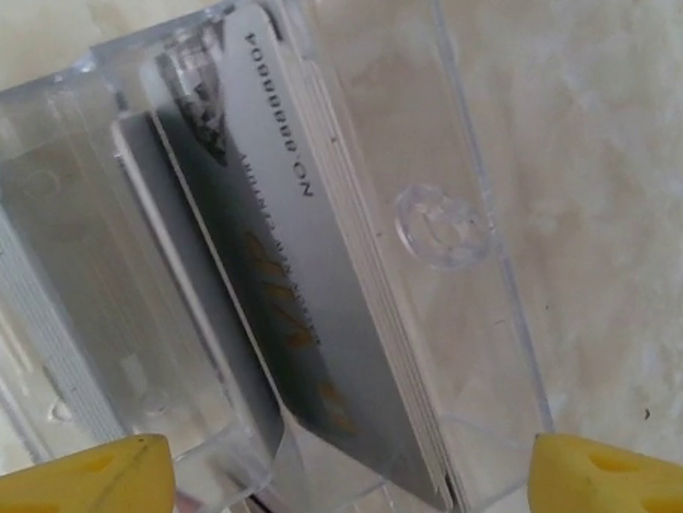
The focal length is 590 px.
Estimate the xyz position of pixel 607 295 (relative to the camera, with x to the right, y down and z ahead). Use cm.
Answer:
(11.4, 1.7, 25.2)

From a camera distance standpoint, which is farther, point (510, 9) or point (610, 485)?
point (510, 9)

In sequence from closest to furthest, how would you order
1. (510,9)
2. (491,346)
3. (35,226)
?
(35,226) < (510,9) < (491,346)

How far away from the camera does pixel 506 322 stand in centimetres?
23.2

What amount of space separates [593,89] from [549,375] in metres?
0.118

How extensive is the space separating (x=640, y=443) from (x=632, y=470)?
0.772 feet

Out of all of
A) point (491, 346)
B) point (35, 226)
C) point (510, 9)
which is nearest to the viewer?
point (35, 226)

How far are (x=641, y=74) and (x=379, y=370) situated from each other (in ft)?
0.670

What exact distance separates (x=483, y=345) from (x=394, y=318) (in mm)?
142

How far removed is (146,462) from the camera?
84 mm

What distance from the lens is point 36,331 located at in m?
0.163

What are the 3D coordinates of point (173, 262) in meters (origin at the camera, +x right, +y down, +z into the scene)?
(-0.030, 0.001, 0.108)

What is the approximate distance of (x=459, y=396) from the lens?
229 mm

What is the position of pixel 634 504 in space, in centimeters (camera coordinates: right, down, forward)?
(3.4, 2.9, 6.8)

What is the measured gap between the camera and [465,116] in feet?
0.681

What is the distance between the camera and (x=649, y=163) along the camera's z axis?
0.249m

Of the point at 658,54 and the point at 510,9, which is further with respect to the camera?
the point at 658,54

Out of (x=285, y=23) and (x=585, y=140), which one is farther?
(x=585, y=140)

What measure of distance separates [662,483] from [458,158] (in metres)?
0.151

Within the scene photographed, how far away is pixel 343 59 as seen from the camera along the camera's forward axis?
7.30 inches

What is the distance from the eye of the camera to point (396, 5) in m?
0.189

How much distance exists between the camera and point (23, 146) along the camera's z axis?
153mm

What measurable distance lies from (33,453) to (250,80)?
0.138 metres
